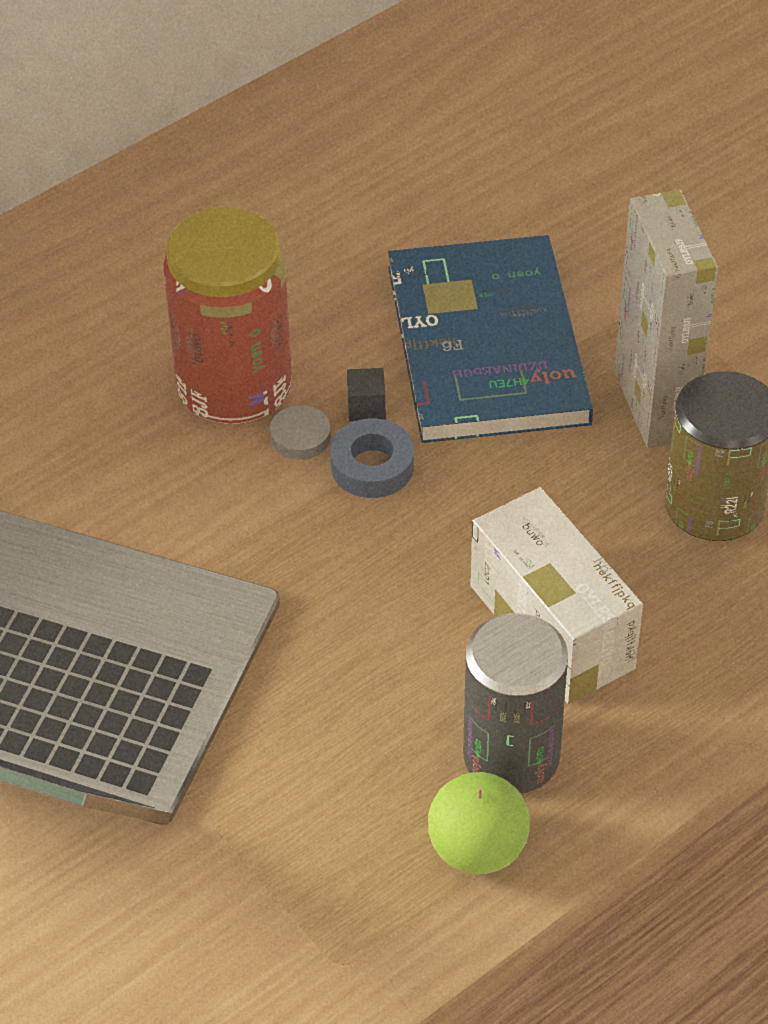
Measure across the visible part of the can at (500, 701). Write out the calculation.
Real size ~ 6.4 cm
Edge pixels: (464, 699), (563, 706)
Size in the image = sqrt((563 - 464)**2 + (706 - 699)**2) = 99 px
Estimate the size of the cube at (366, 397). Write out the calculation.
Real size ~ 3.7 cm
Edge pixels: (365, 369), (367, 418)
Size in the image = sqrt((367 - 365)**2 + (418 - 369)**2) = 49 px
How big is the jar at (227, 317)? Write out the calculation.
Real size ~ 16.7 cm
Edge pixels: (221, 207), (233, 423)
Size in the image = sqrt((233 - 221)**2 + (423 - 207)**2) = 216 px
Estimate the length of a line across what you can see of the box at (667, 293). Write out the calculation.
Real size ~ 20.0 cm
Edge pixels: (654, 446), (677, 190)
Size in the image = sqrt((677 - 654)**2 + (446 - 190)**2) = 257 px
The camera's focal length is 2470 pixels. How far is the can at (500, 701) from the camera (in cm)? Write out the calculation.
Depth = focal length * real size / size in the image = 2470 * 6.4 / 99 = 159.7 cm
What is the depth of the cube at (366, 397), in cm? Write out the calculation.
Depth = focal length * real size / size in the image = 2470 * 3.7 / 49 = 186.5 cm
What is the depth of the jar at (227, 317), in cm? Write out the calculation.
Depth = focal length * real size / size in the image = 2470 * 16.7 / 216 = 191.0 cm
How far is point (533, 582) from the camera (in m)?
1.683
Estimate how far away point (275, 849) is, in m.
1.637
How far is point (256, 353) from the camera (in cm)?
182.3
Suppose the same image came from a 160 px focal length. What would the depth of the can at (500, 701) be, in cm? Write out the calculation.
Depth = focal length * real size / size in the image = 160 * 6.4 / 99 = 10.3 cm
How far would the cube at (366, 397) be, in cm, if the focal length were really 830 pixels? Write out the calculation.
Depth = focal length * real size / size in the image = 830 * 3.7 / 49 = 62.7 cm
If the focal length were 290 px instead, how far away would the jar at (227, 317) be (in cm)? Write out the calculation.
Depth = focal length * real size / size in the image = 290 * 16.7 / 216 = 22.4 cm
